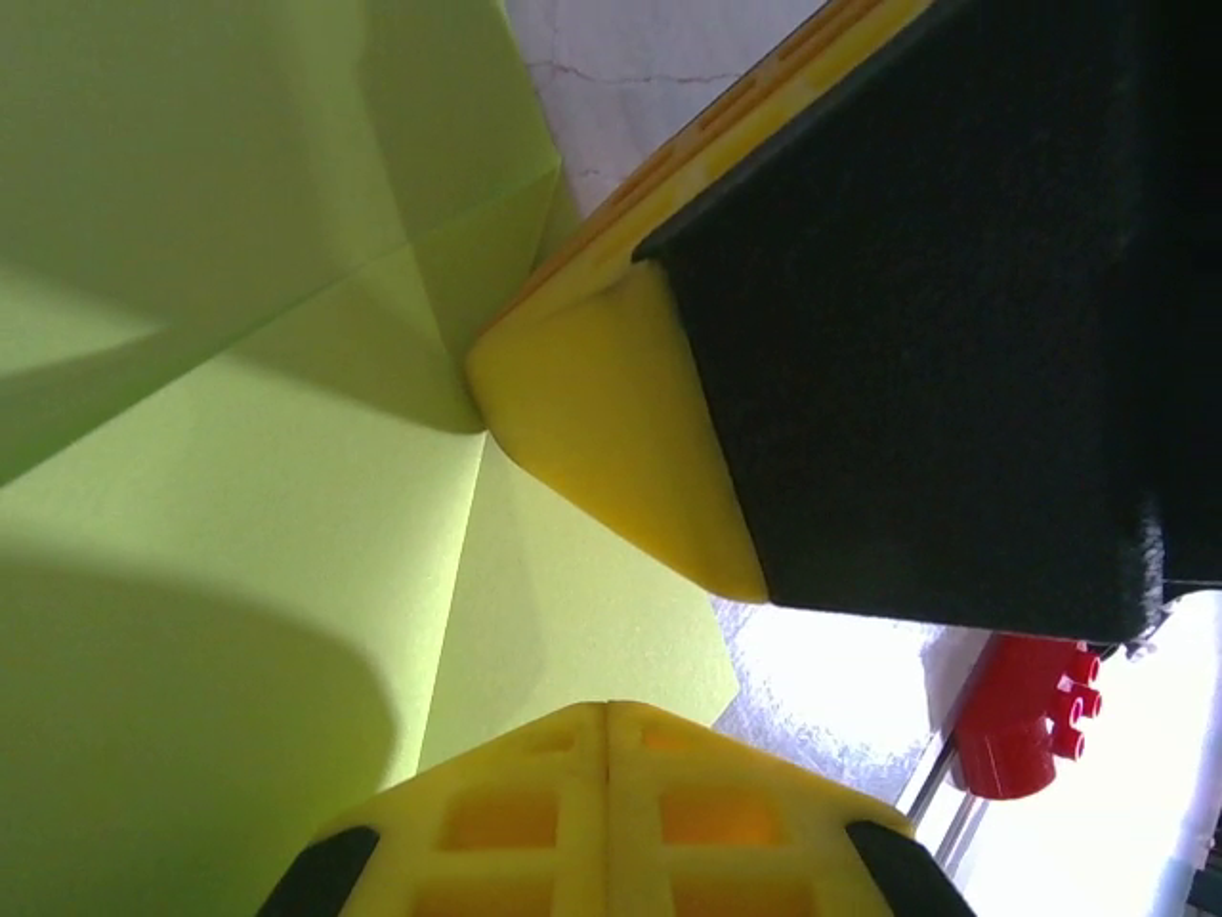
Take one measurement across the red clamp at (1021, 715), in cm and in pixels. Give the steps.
Real size ≈ 3.4 cm
Endpoints: (972, 693), (1083, 744)
Size in the image = √((1083 - 972)² + (744 - 693)²) = 122 px
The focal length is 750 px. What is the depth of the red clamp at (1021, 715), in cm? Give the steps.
Distance from the camera = focal length · real size / size in the image = 750 · 3.4 / 122 = 20.9 cm
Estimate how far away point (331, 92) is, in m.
0.074
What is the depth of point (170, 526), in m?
0.068
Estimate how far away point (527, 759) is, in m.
0.075
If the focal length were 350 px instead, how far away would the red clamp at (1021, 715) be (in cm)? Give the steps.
Distance from the camera = focal length · real size / size in the image = 350 · 3.4 / 122 = 9.8 cm
